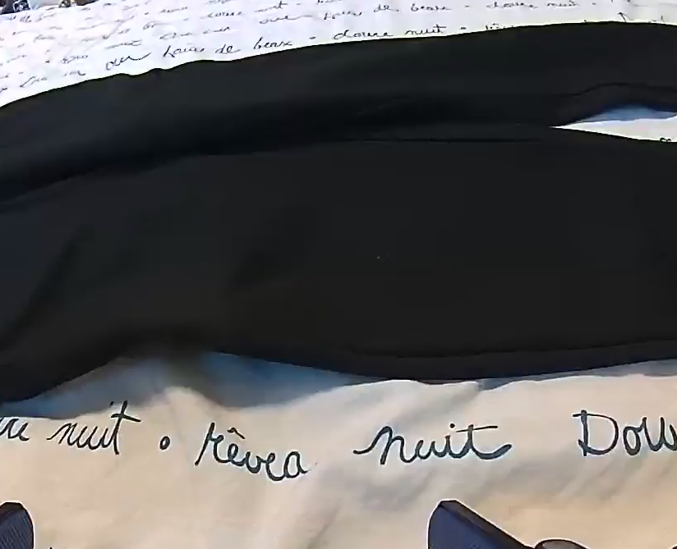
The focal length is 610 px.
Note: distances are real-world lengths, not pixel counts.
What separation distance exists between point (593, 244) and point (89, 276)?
23.1 centimetres

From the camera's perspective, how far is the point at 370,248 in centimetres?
26.6

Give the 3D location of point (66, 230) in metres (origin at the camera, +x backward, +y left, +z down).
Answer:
(-0.315, 0.148, -0.028)

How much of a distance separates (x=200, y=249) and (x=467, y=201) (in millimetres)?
126

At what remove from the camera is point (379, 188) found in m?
0.301

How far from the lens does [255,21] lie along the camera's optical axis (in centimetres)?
56.1

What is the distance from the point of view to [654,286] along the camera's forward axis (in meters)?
0.225

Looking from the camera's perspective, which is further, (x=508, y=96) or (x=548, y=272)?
(x=508, y=96)

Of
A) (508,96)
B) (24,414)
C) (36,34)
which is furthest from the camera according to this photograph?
(36,34)

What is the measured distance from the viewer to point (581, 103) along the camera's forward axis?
345 millimetres

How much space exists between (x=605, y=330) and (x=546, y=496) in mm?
75

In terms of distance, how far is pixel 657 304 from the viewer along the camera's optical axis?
0.218m

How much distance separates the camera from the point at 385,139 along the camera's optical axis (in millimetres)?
336

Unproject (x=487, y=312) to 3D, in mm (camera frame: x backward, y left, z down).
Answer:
(-227, -56, 13)

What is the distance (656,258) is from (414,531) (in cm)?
15.9

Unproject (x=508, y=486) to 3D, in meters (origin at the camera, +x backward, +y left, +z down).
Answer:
(-0.167, -0.051, 0.059)

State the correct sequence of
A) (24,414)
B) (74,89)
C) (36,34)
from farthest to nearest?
(36,34) → (74,89) → (24,414)

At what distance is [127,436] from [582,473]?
0.154m

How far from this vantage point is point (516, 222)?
10.52 inches

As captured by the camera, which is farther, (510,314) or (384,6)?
(384,6)

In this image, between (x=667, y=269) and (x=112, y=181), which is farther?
(x=112, y=181)

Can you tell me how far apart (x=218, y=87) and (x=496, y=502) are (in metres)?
0.325

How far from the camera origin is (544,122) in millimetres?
341
